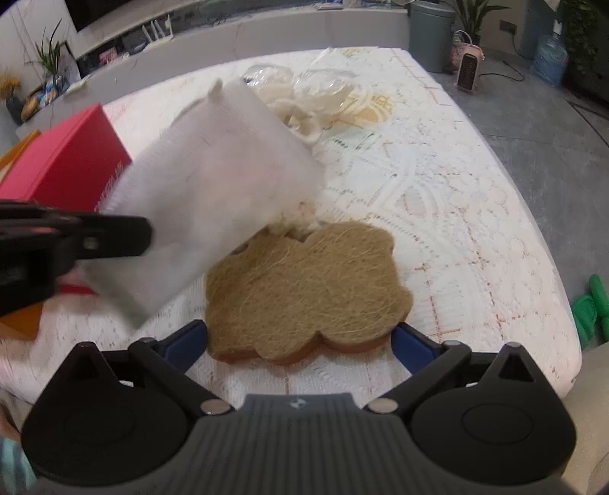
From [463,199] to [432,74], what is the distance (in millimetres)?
1389

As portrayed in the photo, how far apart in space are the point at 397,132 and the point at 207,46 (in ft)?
5.065

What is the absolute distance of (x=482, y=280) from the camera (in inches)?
6.76

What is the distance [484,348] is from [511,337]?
2.4 centimetres

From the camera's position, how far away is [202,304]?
0.607ft

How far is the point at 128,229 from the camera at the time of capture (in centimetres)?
10.8

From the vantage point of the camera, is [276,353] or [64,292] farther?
[64,292]

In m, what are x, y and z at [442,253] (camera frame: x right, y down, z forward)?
(0.101, -0.003, 0.187)

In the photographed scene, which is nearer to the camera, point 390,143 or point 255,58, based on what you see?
point 390,143

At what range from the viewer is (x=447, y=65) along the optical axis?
1.119 m

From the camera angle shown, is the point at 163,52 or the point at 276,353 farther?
the point at 163,52

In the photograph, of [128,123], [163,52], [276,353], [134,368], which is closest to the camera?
[134,368]

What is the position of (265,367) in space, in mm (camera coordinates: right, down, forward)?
(-22, 66, 162)

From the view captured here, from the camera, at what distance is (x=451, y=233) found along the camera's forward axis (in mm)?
194

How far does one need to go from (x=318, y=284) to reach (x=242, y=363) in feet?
0.227

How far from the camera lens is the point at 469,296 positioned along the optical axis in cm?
16.8

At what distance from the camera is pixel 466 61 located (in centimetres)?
88.3

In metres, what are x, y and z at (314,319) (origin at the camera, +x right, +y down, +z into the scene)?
(0.007, 0.032, 0.142)

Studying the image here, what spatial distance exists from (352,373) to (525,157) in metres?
1.104

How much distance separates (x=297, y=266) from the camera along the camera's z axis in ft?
0.517

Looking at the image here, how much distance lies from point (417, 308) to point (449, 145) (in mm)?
183

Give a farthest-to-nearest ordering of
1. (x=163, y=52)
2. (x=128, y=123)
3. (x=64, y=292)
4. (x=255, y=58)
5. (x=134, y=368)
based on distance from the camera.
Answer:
(x=163, y=52) → (x=255, y=58) → (x=128, y=123) → (x=64, y=292) → (x=134, y=368)

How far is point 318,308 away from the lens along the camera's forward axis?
14.5 cm
